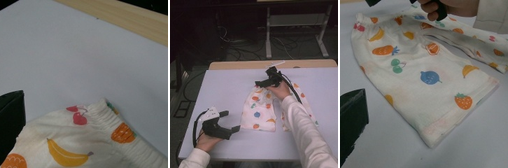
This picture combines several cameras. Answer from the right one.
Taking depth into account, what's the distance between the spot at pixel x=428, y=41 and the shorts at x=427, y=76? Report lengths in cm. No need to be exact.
~9 centimeters.
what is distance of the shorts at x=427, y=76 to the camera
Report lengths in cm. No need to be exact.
~23 centimeters.
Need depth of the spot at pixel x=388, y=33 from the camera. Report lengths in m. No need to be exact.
~0.29 meters.
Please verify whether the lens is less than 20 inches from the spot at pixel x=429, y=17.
Yes.
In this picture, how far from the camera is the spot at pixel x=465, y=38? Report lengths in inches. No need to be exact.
~13 inches.
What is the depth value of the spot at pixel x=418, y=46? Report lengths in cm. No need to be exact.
~26 centimeters.
